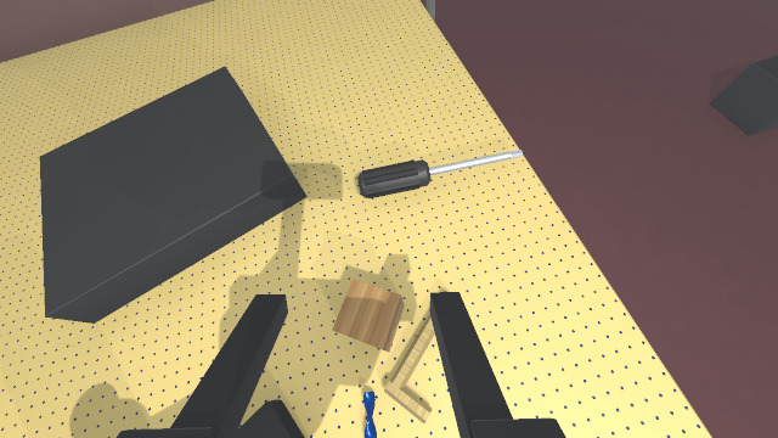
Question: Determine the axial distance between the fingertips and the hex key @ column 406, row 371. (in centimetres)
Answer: 1.7 centimetres

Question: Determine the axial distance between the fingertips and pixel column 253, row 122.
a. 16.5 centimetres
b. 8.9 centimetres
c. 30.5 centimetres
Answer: a

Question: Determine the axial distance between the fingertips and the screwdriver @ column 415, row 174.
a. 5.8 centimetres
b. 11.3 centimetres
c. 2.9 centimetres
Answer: b

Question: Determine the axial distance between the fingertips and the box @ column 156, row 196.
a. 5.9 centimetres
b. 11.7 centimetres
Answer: b

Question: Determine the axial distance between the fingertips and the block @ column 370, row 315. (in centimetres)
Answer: 2.6 centimetres

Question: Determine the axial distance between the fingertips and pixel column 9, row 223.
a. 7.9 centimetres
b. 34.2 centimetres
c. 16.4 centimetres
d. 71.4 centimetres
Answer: c

